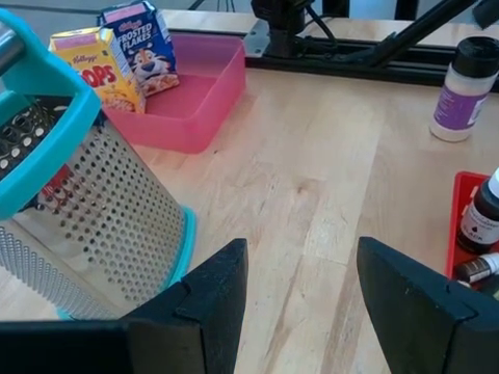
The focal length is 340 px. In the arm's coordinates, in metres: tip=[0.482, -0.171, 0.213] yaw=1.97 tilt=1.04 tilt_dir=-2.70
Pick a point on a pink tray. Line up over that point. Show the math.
Pink tray: pixel (207, 98)
Spot straight below the gripper: below the image
Offset right in the image ≈ -0.096 m
Offset up in the image ≈ 0.297 m
Image right, in the arm's axes = (cos(yaw), sin(yaw)) = (cos(1.97), sin(1.97)) = (-0.389, 0.921)
Image up, in the arm's axes = (-sin(yaw), cos(yaw)) = (-0.921, -0.389)
Move = offset right × image right + offset up × image up = -0.096 × (-0.389, 0.921) + 0.297 × (-0.921, -0.389) = (-0.236, -0.204) m
New position = tip + move = (0.482, -0.171) + (-0.236, -0.204) = (0.246, -0.375) m
Length of the move = √((-0.236)² + (-0.204)²) = 0.312 m
Lined up before the move (within 0.02 m)? 0.312 ≥ 0.02, so no
